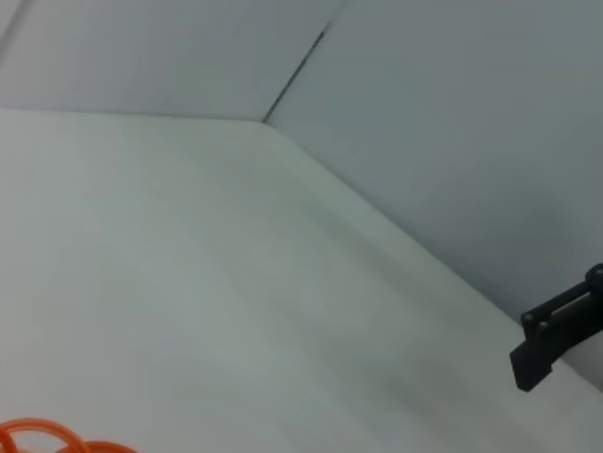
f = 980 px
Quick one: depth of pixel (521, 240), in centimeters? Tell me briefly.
Pixel (521, 240) appears at a camera distance of 82.9cm.

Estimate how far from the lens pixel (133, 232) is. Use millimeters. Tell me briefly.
The camera sees pixel (133, 232) at a depth of 558mm.

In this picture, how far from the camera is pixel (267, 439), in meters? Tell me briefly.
The range from the camera to pixel (267, 439) is 0.460m.

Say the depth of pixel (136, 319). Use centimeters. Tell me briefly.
Pixel (136, 319) has a depth from the camera of 48.0cm.

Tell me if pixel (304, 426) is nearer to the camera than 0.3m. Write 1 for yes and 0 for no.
0

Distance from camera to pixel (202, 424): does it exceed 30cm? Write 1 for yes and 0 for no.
1

